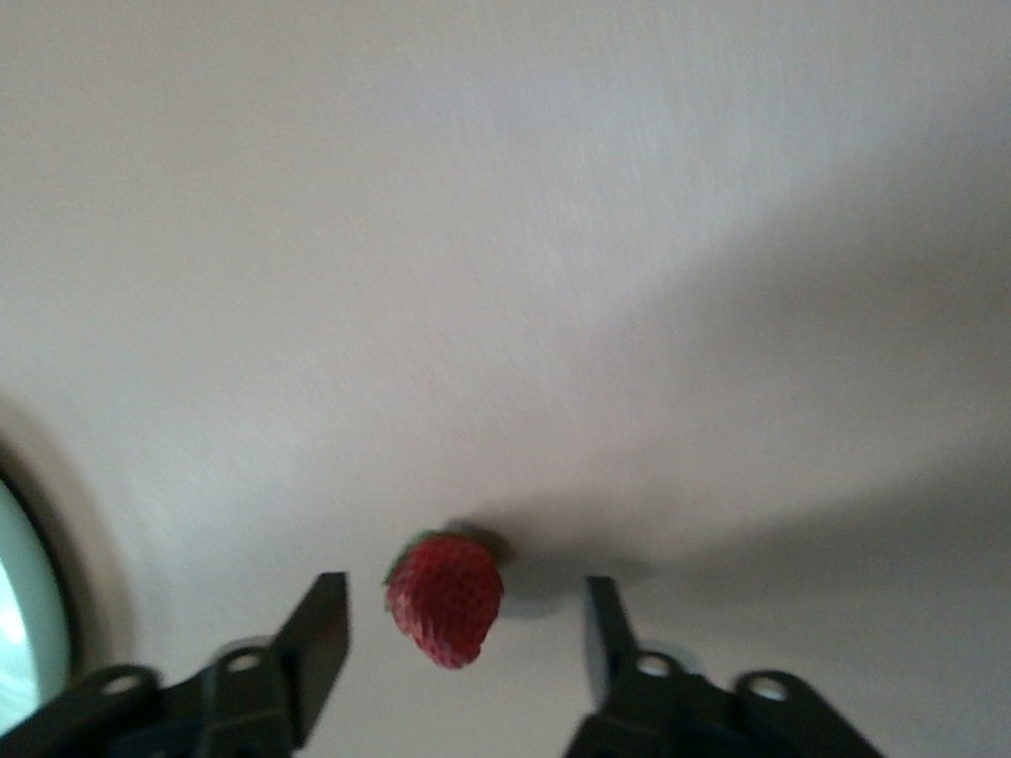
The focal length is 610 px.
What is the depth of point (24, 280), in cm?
26.9
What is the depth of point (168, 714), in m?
0.11
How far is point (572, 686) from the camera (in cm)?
18.1
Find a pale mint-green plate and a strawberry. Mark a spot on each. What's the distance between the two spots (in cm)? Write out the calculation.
Pale mint-green plate: pixel (33, 615), depth ≈ 29.3 cm
Strawberry: pixel (444, 583), depth ≈ 16.8 cm
Difference across the image ≈ 22.0 cm
Depth difference = 29.3 − 16.8 = 12.5 cm
Total distance = √(difference across the image² + depth difference²) = √(22.0² + 12.5²) = 25.3 cm
